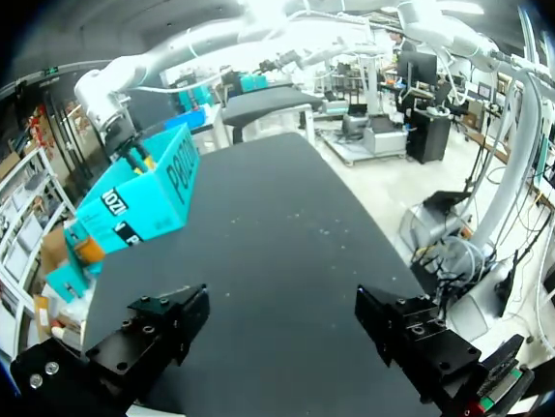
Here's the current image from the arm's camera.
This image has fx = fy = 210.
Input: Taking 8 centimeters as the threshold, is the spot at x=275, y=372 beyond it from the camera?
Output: Yes
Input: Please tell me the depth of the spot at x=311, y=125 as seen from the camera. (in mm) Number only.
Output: 1407
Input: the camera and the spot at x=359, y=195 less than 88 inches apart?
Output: Yes
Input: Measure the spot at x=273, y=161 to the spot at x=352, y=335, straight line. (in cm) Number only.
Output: 51.1
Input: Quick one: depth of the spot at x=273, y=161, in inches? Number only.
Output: 24.0
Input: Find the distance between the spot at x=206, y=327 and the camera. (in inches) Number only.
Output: 10.1
